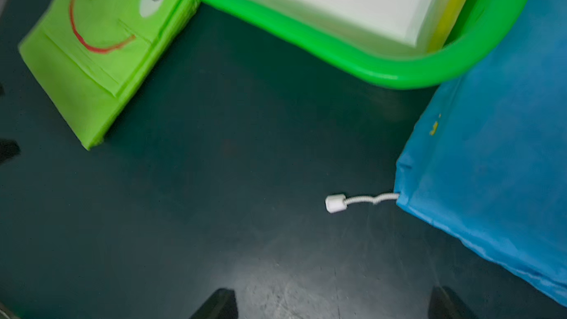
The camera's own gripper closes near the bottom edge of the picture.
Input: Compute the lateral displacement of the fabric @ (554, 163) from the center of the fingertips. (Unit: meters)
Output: 0.161 meters right
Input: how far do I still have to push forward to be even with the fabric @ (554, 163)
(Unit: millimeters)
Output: approx. 108 millimeters
